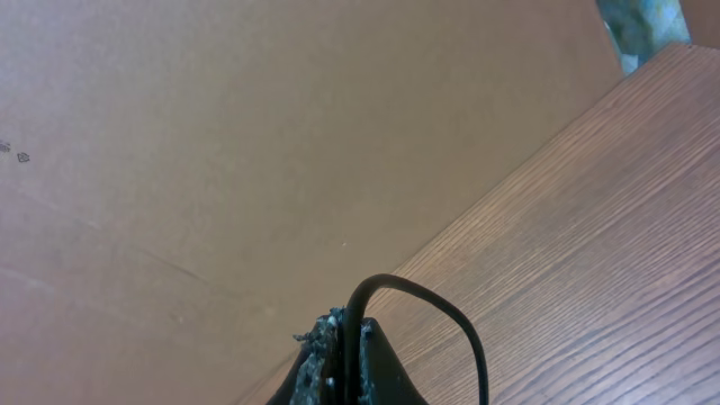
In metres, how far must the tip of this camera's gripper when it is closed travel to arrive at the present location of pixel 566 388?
0.384

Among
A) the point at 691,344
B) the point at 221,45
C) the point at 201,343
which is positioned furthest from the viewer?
the point at 201,343

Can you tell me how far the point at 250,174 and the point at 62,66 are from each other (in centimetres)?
23.0

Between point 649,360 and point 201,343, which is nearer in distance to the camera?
point 649,360

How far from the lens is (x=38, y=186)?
1.478 ft

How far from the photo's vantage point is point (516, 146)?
21.60 inches

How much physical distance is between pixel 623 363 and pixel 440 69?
1.239 feet

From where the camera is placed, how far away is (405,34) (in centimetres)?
43.4

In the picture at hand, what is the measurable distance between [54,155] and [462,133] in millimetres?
524

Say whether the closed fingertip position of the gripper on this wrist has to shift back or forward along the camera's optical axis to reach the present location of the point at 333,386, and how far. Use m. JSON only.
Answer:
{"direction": "back", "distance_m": 0.034}

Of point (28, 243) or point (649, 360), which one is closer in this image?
point (649, 360)

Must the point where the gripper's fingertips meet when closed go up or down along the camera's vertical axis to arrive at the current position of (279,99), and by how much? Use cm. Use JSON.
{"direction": "up", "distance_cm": 15.9}

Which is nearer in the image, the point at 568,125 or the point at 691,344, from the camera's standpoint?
the point at 691,344

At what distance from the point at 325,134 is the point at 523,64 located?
27.9 centimetres

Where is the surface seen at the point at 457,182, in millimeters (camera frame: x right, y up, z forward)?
(155, 28, 565)

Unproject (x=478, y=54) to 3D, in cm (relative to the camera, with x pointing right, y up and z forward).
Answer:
(15.5, 18.7, 46.4)

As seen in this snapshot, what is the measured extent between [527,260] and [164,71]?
1.632 ft

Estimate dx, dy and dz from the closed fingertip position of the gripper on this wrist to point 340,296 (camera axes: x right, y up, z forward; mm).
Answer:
(-30, -136, 558)

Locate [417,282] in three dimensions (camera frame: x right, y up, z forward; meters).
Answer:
(0.098, -0.132, 0.588)

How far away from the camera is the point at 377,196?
552 mm

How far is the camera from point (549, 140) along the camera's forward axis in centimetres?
55.1

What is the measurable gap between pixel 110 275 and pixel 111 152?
0.676 ft

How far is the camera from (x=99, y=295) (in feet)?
1.824

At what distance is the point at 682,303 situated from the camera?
342 millimetres

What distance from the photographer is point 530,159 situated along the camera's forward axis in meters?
0.557

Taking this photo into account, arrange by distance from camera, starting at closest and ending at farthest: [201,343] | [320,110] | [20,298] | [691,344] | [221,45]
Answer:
[691,344]
[221,45]
[320,110]
[20,298]
[201,343]

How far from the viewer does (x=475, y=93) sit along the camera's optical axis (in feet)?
1.614
